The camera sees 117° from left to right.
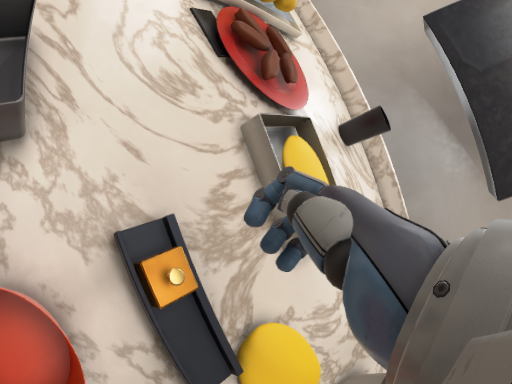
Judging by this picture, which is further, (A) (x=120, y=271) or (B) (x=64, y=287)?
(A) (x=120, y=271)

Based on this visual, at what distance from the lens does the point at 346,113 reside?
1032 mm

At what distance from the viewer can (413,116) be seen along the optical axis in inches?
56.28

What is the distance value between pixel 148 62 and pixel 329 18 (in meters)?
1.875

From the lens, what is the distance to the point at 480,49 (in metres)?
0.631

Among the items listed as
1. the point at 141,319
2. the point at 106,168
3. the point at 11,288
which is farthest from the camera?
the point at 106,168

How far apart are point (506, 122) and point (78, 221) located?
1358mm

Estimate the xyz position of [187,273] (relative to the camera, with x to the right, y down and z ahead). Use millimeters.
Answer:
(-77, 92, 264)

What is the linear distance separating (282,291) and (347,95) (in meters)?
0.959

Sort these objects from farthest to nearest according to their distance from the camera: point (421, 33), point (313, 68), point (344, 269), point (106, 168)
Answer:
1. point (421, 33)
2. point (313, 68)
3. point (106, 168)
4. point (344, 269)

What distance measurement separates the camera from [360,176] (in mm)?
908

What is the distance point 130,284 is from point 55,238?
0.101 m

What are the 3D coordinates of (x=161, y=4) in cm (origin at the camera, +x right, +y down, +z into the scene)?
(-20.2, -40.1, 40.2)

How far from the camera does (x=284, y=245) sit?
457 millimetres

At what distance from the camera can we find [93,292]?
8.49 inches

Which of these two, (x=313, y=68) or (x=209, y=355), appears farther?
(x=313, y=68)

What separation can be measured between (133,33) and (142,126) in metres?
0.193

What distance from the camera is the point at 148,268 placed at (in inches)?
9.20

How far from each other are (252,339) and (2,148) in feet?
1.335

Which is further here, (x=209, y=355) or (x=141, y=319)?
(x=209, y=355)

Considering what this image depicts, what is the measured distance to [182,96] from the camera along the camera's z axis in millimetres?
385

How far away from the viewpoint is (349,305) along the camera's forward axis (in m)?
0.065

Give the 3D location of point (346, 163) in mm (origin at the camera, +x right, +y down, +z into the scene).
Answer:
(316, -100, 830)
